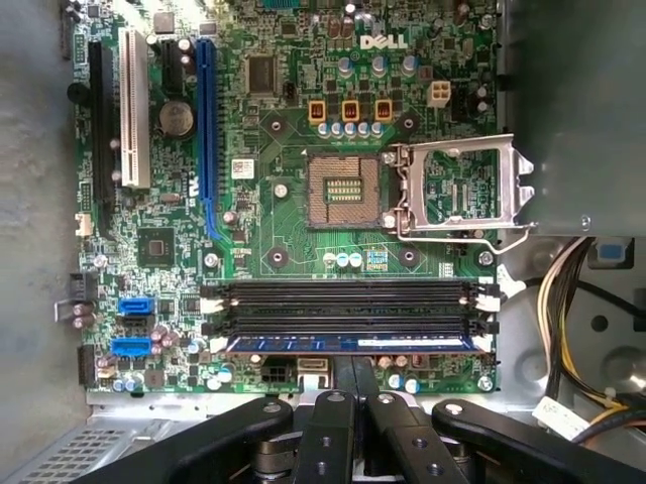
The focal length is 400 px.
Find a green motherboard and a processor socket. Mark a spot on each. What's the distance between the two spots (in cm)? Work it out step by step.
Green motherboard: pixel (263, 243), depth ≈ 23.1 cm
Processor socket: pixel (343, 188), depth ≈ 22.7 cm
Offset across the image ≈ 5.6 cm
Depth offset = 23.1 − 22.7 = 0.4 cm
Distance = √(offset across the image² + depth offset²) = √(5.6² + 0.4²) = 5.6 cm
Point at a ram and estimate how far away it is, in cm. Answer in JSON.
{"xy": [348, 344], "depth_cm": 21.2}
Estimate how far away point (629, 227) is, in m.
0.134
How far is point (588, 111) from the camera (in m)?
0.155
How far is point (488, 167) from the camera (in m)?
0.224
